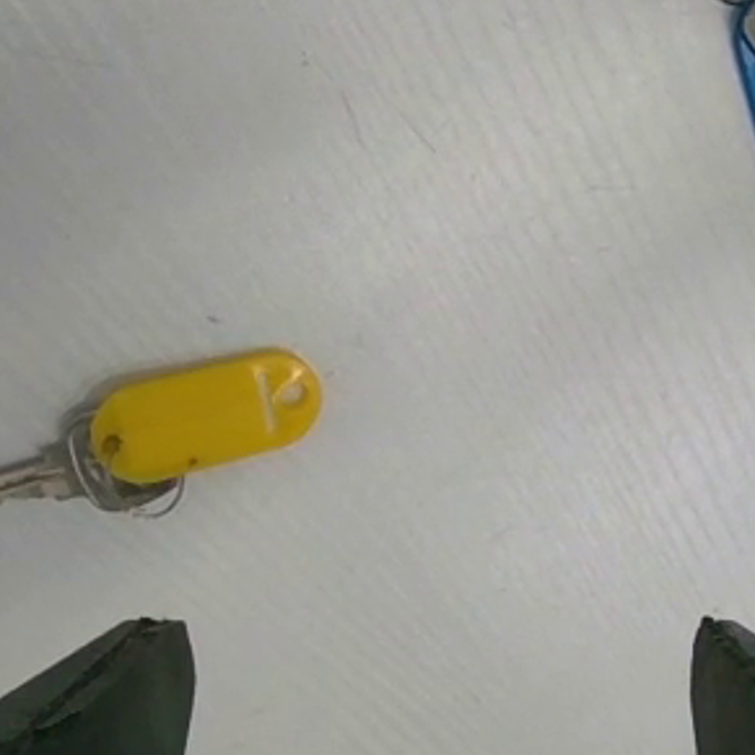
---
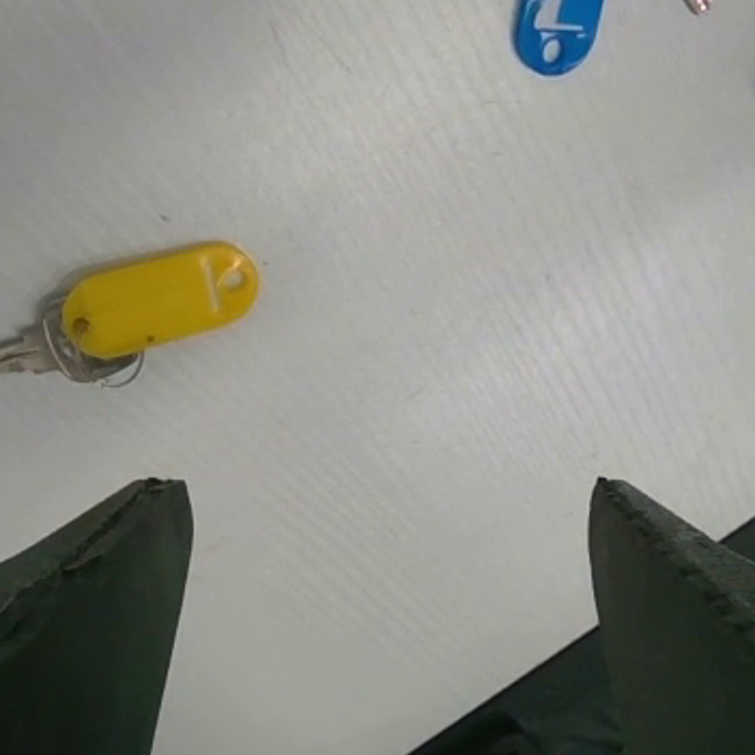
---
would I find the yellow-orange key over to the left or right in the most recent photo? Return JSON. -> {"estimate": "left"}
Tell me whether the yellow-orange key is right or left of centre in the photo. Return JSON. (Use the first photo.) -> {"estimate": "left"}
